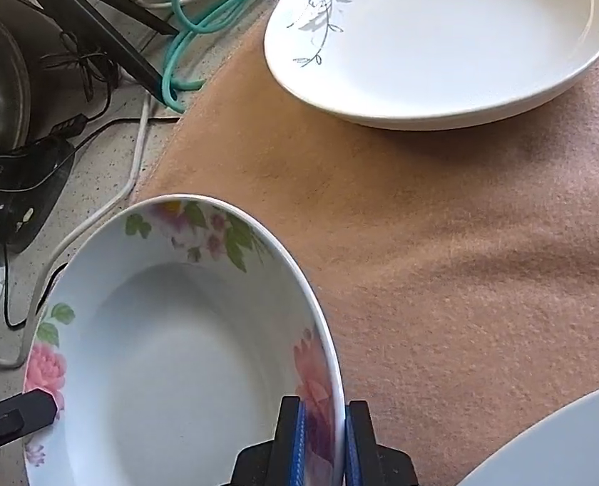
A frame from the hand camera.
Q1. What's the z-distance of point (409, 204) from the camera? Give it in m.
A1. 0.176

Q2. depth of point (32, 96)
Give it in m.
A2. 0.469

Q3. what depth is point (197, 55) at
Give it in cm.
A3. 37.0

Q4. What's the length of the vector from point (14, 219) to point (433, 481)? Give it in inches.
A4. 17.6

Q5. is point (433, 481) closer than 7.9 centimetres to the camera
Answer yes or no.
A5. no

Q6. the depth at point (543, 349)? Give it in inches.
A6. 5.1

